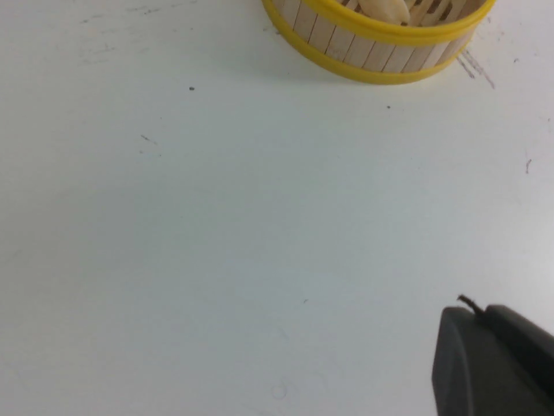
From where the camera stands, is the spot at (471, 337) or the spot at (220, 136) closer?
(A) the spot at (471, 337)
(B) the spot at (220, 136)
(A) the spot at (471, 337)
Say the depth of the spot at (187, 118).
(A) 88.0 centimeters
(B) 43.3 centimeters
(B) 43.3 centimeters
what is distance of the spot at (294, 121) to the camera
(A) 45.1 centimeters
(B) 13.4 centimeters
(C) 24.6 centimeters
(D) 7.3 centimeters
(A) 45.1 centimeters
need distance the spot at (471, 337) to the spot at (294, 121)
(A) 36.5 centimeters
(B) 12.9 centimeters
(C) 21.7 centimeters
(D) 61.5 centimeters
(A) 36.5 centimeters
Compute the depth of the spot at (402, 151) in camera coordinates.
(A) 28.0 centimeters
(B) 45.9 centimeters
(B) 45.9 centimeters
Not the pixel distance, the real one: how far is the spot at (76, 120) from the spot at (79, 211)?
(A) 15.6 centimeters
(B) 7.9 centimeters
(B) 7.9 centimeters
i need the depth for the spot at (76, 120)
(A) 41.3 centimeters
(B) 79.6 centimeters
(A) 41.3 centimeters
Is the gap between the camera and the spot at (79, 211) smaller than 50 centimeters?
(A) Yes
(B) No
(A) Yes
